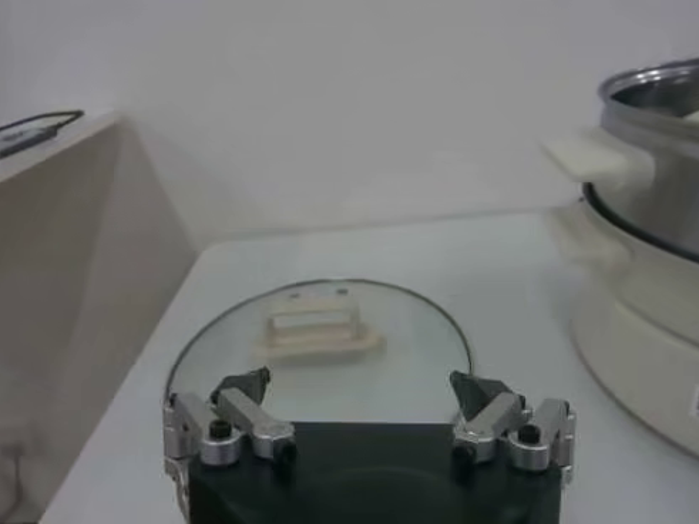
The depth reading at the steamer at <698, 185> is 25 cm.
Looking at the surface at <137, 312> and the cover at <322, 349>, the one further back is the surface at <137, 312>.
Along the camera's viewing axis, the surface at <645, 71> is 38 cm out.
